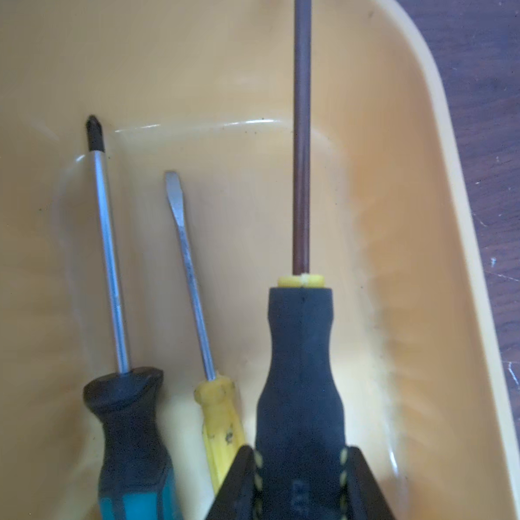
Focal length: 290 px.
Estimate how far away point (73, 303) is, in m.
0.131
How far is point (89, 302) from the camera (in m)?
0.133
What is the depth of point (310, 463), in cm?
6.8
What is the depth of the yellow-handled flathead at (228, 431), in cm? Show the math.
Actual size: about 1.7 cm
Opposite edges: (203, 437), (243, 429)
Apparent size = sqrt((243 - 203)^2 + (437 - 429)^2) = 41 px
Depth = focal length * actual size / apparent size = 290 * 1.7 / 41 = 12.0 cm
